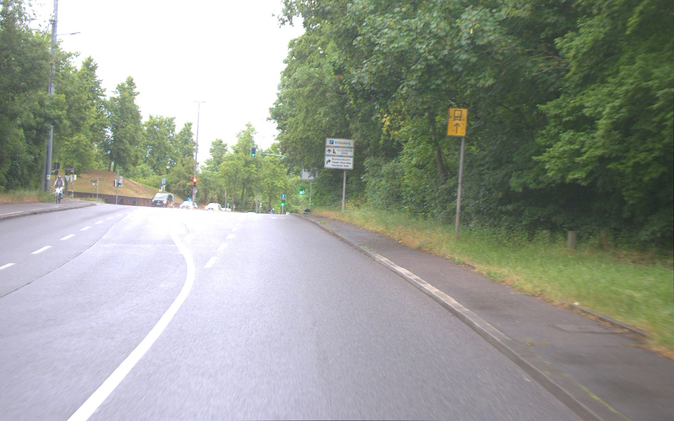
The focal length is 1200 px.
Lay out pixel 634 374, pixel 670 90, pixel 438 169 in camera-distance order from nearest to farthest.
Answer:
pixel 634 374, pixel 670 90, pixel 438 169

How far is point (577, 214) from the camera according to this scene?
26.7m

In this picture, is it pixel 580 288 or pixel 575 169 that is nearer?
pixel 580 288

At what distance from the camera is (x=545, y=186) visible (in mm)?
26249

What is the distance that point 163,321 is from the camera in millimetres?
13215

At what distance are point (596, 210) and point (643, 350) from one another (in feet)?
53.8

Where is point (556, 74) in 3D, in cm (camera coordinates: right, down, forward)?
(480, -282, 2603)

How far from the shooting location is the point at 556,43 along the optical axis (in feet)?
87.8

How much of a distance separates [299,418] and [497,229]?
2083 centimetres

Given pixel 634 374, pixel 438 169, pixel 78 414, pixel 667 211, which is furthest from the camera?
pixel 438 169

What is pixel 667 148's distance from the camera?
21.6 meters

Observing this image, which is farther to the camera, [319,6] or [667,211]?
[319,6]

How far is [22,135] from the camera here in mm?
65393

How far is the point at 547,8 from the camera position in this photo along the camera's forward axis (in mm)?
26927

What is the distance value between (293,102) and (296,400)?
212 ft

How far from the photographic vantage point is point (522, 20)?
27.2m

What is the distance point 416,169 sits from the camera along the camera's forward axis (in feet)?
131

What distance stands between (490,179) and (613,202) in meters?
4.52

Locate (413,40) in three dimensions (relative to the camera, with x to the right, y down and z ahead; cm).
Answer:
(166, -349, 2540)

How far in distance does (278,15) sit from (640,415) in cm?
2325

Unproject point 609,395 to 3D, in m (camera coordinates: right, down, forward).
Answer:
(1.91, 1.31, 8.35)

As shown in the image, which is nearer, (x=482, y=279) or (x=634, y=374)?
(x=634, y=374)

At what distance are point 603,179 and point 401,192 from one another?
1885 cm
